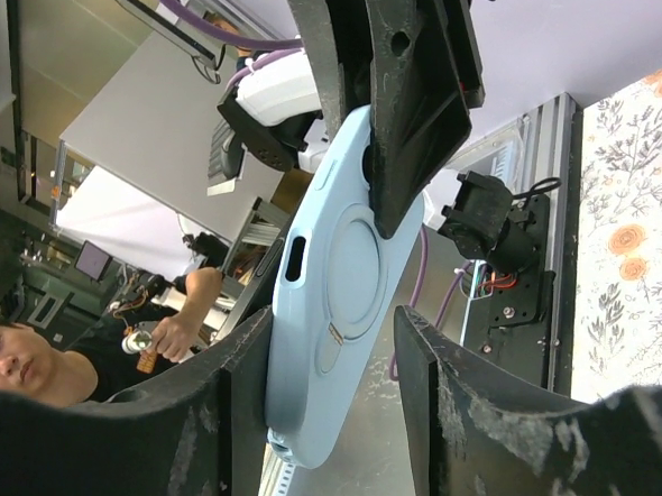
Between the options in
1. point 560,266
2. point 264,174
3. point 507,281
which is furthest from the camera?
point 264,174

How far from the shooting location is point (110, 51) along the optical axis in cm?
291.7

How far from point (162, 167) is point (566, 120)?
2.038 meters

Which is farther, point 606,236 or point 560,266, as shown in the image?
point 560,266

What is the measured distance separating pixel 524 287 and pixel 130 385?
96.0 centimetres

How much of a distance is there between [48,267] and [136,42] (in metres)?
2.955

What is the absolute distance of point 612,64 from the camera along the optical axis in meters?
0.644

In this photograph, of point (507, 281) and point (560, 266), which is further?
point (507, 281)

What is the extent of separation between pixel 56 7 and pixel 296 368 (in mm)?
3461

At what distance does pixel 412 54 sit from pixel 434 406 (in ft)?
0.484

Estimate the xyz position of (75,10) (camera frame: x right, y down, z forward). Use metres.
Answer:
(-1.566, -1.456, 2.734)

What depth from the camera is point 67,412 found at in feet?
0.139

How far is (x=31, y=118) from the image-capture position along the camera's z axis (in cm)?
374.2

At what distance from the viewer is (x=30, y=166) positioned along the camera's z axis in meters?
4.233

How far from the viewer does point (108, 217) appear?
3.158 metres

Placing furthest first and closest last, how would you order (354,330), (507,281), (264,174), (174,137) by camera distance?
1. (264,174)
2. (174,137)
3. (507,281)
4. (354,330)

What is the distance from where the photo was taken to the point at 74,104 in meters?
3.441

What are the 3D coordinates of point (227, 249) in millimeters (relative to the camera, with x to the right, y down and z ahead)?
(-563, 10, 2401)

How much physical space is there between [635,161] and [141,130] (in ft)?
7.363

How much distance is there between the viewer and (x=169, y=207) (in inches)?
90.36

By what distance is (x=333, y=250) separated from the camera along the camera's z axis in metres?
0.160

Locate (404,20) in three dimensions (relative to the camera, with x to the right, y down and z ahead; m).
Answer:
(0.029, -0.091, 0.177)
